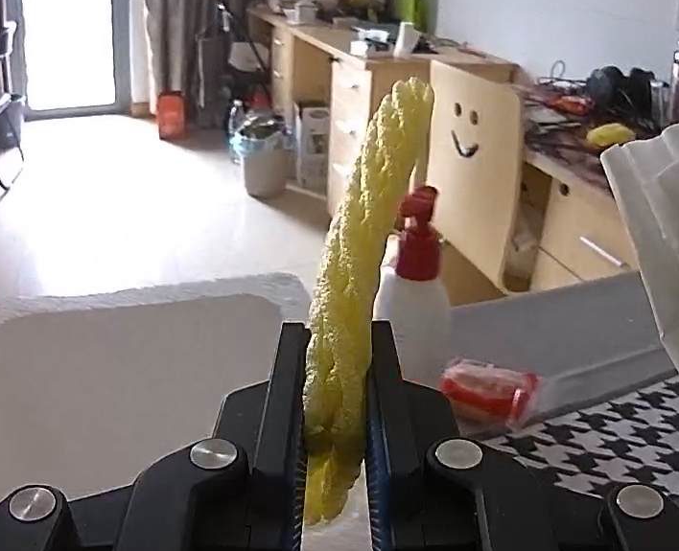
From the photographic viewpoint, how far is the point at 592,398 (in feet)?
1.55

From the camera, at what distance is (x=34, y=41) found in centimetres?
318.3

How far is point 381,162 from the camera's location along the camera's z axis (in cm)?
13.1

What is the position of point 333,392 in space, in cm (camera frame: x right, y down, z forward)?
(-0.1, 2.0, 9.8)

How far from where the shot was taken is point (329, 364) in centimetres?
10.1

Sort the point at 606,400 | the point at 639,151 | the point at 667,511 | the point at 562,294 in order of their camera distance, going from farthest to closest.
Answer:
the point at 562,294, the point at 606,400, the point at 639,151, the point at 667,511

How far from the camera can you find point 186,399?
11.90 inches

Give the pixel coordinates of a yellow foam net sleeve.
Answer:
[362,249]

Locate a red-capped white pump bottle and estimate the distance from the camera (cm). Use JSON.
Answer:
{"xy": [413, 287], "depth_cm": 34.9}

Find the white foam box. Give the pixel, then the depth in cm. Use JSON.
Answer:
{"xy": [99, 383], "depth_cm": 28.2}

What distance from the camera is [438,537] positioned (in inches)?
2.76

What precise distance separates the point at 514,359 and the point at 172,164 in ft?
8.72

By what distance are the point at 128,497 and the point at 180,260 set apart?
6.974ft

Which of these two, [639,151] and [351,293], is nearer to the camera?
[351,293]

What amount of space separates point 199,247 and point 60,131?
1742mm

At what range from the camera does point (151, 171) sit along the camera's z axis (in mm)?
2800

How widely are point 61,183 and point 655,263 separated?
287.1 centimetres

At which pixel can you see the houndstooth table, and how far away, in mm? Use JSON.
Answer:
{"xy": [607, 470], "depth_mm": 401}

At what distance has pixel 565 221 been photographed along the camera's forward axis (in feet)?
3.42

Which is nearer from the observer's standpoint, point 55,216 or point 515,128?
point 515,128

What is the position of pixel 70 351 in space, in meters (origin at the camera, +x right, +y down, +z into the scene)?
(-0.132, 0.041, 0.271)
